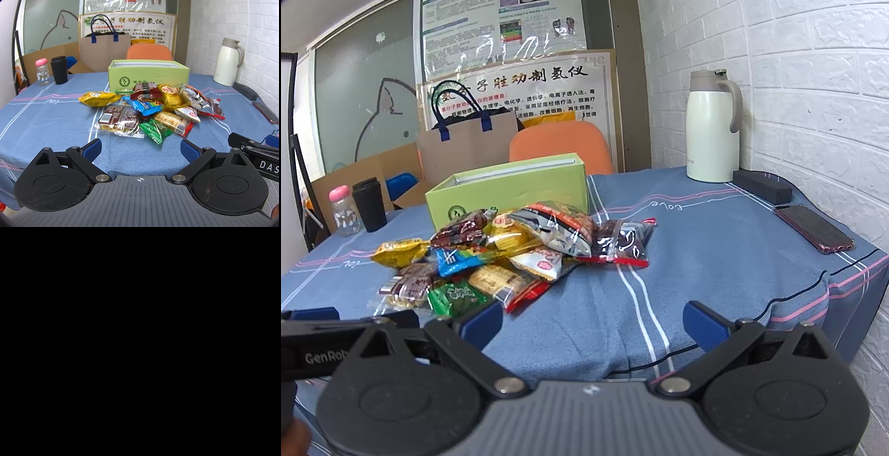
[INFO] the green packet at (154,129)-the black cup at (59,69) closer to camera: The green packet.
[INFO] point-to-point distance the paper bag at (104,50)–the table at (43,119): 81.7 centimetres.
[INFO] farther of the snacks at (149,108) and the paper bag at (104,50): The paper bag.
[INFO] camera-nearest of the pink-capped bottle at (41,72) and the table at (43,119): The table.
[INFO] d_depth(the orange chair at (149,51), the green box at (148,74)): 48.5 centimetres.
